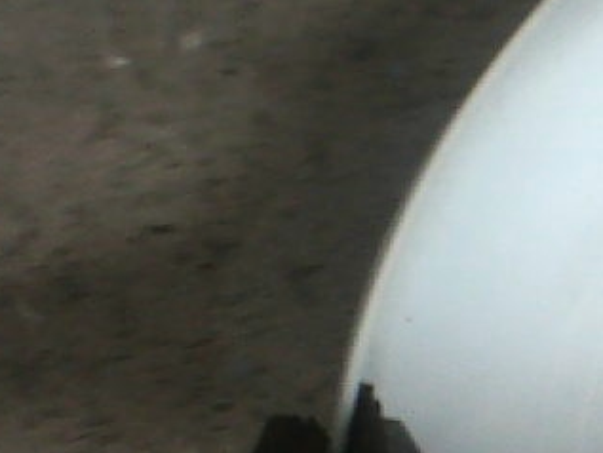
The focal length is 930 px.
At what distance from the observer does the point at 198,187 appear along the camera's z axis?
0.654ft

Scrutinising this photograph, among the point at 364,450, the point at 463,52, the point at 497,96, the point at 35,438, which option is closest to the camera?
the point at 364,450

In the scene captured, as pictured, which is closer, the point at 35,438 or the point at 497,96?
the point at 497,96

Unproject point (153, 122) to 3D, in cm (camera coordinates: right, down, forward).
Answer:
(-3.1, -2.2, 19.9)

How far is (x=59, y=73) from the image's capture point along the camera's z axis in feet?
0.645

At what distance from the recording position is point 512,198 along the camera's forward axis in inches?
5.75

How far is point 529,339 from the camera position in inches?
5.93

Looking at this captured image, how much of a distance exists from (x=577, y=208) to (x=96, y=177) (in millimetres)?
99

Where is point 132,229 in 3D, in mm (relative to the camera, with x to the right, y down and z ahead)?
(-35, 1, 197)

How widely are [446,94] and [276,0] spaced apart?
0.042m

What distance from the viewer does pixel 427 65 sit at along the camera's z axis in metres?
0.209

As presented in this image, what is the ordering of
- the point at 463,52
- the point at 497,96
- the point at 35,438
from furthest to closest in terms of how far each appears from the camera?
the point at 463,52 > the point at 35,438 > the point at 497,96

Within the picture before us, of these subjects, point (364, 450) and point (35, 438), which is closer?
point (364, 450)

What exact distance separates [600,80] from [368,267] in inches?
2.87

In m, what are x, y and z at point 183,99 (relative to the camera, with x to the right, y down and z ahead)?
(-0.025, -0.027, 0.200)

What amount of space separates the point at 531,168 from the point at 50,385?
0.350 ft

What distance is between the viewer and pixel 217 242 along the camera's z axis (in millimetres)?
199

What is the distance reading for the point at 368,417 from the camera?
4.67 inches

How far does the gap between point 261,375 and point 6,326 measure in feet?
0.173

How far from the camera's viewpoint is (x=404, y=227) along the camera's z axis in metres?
0.142

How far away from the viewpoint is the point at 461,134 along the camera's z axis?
14.2cm

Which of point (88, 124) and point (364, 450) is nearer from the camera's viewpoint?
point (364, 450)

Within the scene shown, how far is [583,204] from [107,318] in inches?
3.90
